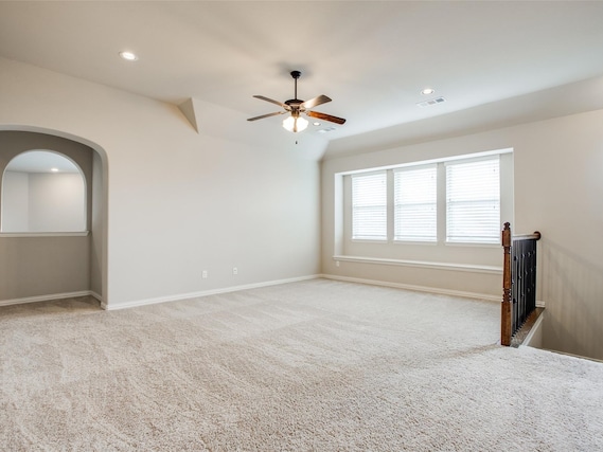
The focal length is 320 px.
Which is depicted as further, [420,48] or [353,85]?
[353,85]

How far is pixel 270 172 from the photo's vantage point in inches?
258

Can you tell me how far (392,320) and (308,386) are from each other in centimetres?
199

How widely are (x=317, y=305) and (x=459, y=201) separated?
3.21 metres

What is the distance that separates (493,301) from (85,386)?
519 centimetres

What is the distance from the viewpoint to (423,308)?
4.58 m

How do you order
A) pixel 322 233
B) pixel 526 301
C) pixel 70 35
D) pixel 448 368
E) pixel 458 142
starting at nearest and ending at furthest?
pixel 448 368
pixel 70 35
pixel 526 301
pixel 458 142
pixel 322 233

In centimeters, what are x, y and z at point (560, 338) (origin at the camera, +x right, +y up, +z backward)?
(350, -152, -425)

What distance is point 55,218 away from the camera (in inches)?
381

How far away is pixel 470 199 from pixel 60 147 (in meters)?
7.05

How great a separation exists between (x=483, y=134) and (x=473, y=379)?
4.09 m

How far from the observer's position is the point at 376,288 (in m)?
6.12

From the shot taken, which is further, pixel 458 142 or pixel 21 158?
pixel 21 158

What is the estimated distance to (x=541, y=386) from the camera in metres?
2.31

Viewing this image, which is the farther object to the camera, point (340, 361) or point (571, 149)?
point (571, 149)

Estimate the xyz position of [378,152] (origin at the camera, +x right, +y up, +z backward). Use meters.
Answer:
(1.58, 1.49, -6.55)

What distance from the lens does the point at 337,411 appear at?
206cm

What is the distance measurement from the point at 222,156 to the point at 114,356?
369 centimetres

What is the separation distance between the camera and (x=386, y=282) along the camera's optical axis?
639 centimetres

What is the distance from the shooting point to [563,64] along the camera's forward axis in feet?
11.6

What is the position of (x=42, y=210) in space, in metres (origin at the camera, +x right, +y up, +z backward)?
(-7.33, 0.45, -9.52)

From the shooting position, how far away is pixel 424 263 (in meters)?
5.84

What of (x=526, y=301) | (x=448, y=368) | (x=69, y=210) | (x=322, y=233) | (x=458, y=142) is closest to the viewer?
(x=448, y=368)
